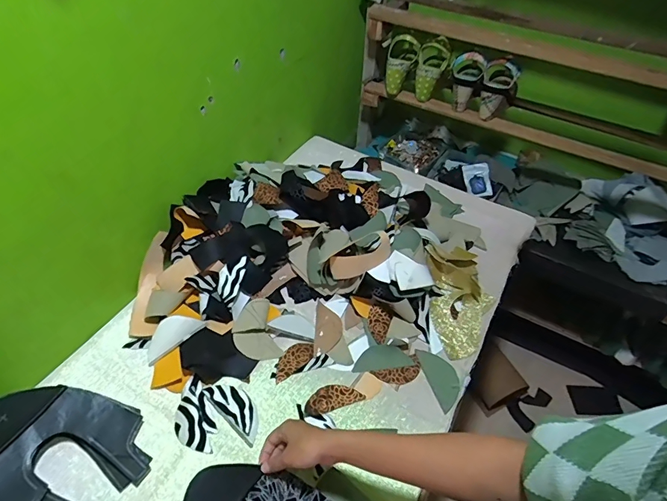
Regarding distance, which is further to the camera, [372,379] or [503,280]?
[503,280]

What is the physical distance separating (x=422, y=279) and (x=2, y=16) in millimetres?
682

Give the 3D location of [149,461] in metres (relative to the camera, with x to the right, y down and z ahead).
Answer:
(-0.267, 0.306, 0.604)

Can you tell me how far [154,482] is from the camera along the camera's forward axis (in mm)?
588

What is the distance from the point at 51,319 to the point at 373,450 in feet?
1.676

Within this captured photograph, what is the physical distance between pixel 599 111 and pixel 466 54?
0.443 meters

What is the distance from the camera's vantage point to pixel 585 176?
1.243 m

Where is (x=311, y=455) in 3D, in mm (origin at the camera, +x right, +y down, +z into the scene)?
(-27, 252, 512)

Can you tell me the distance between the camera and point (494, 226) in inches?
37.28

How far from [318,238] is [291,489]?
0.429 metres

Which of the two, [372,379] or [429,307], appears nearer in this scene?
[372,379]

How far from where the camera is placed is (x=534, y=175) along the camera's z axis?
1.183 m

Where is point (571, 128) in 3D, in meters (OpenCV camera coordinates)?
(0.587, -0.302, 1.027)

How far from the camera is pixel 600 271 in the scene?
1023mm

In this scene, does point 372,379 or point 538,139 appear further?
point 538,139

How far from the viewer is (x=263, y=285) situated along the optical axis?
79.0 centimetres

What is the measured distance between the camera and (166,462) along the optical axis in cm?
60.6

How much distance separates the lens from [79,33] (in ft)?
1.649

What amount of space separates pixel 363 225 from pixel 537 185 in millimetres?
615

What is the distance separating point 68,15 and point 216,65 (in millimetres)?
268

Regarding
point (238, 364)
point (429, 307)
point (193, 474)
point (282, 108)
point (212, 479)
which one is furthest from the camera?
point (282, 108)

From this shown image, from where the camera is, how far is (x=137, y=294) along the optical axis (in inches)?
30.16

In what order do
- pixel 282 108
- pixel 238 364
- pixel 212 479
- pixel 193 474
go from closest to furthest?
pixel 212 479, pixel 193 474, pixel 238 364, pixel 282 108
